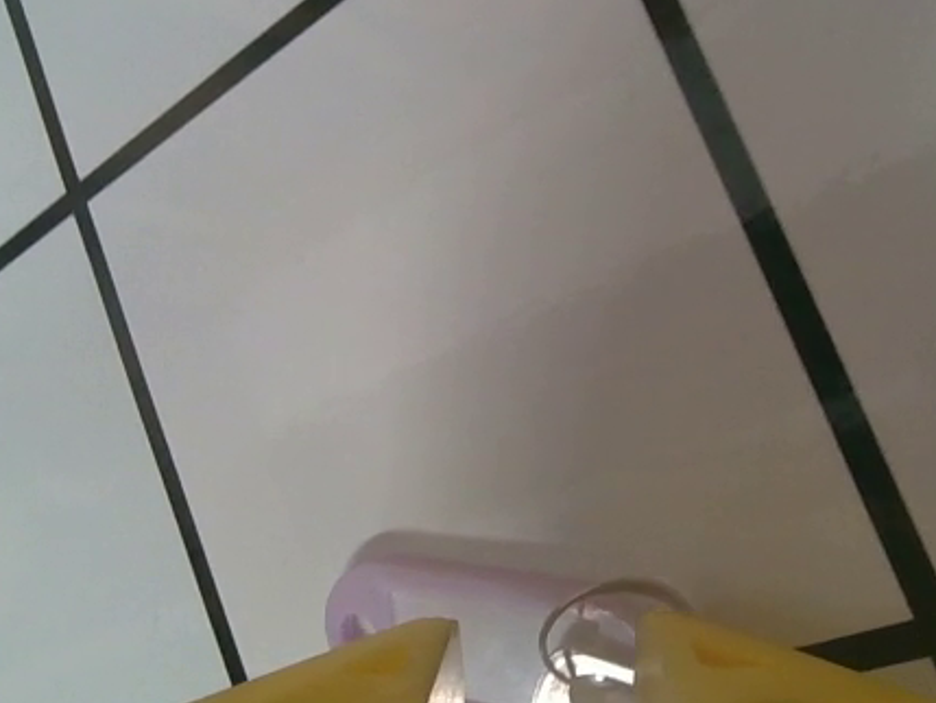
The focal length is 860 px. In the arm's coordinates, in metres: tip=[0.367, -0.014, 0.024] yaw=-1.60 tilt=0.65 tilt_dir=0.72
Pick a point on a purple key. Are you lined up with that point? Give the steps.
Purple key: at (463, 590)
Where the gripper would land if lowered vertically: (598, 622)
Error right in the picture: about -0.020 m
Error up in the picture: about 0.001 m
Picture right, in the arm's axes = (cos(yaw), sin(yaw)) = (cos(-1.60), sin(-1.60)) = (-0.029, -1.000)
Picture up, in the arm's axes = (-sin(yaw), cos(yaw)) = (1.000, -0.029)
Move = error right * picture right + error up * picture up = -0.020 * (-0.029, -1.000) + 0.001 * (1.000, -0.029) = (0.002, 0.020) m
Goal = tip + move = (0.367, -0.014) + (0.002, 0.020) = (0.369, 0.006) m
Distance to move = sqrt(0.002^2 + 0.020^2) = 0.02010 m
Lined up (within 0.02 m)? 0.02010 >= 0.02, so no
